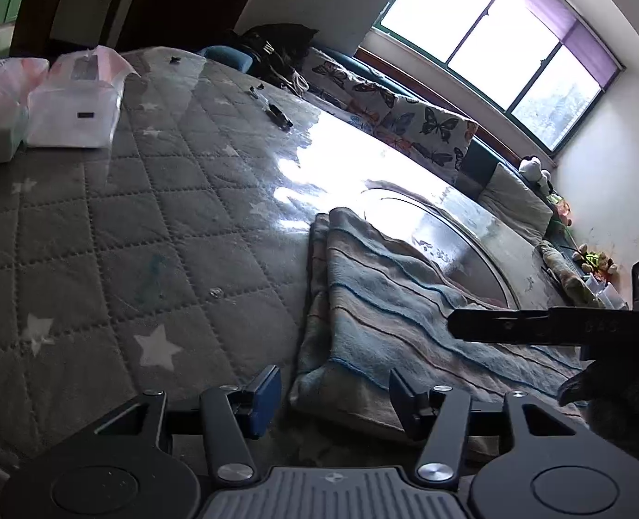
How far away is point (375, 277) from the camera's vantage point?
0.26m

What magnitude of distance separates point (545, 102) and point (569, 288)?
282.7 cm

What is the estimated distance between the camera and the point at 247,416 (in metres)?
0.09

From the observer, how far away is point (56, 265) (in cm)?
15.7

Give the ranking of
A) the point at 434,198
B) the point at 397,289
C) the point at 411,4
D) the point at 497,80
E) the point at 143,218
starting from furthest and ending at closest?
the point at 497,80 → the point at 411,4 → the point at 434,198 → the point at 397,289 → the point at 143,218

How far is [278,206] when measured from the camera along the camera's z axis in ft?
1.01

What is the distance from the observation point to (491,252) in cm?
52.6

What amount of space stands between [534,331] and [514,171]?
7.930ft

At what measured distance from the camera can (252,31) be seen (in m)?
1.72

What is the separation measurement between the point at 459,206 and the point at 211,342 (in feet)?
1.84

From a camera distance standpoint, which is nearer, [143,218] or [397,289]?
[143,218]

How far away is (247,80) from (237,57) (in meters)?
0.91

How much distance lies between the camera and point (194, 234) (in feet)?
0.76

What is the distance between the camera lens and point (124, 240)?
0.643ft

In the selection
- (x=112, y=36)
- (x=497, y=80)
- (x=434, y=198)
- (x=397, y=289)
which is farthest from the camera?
(x=497, y=80)

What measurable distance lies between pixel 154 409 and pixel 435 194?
0.59 m

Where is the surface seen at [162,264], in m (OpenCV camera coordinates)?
(-0.098, 0.001, 0.199)

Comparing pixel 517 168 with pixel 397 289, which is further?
pixel 517 168

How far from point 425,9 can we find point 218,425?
123.13 inches

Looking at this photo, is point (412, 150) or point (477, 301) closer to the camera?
point (477, 301)

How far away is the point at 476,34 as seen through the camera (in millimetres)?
2233

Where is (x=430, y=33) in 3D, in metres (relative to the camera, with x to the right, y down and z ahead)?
(0.886, -1.920, 2.307)

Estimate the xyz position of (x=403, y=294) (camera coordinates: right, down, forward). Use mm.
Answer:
(66, 27, 267)
